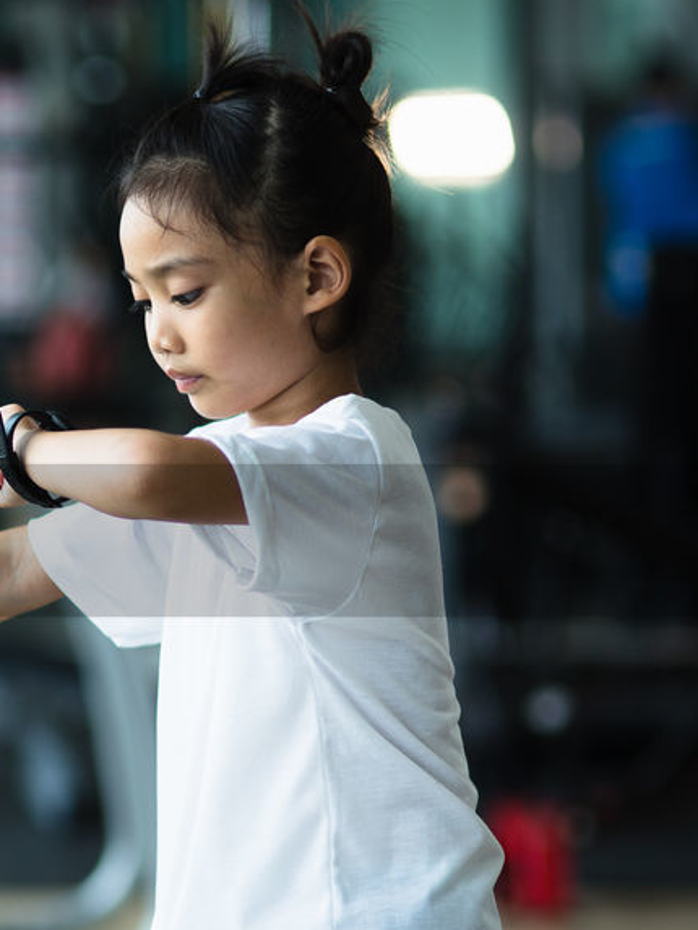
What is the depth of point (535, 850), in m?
9.54
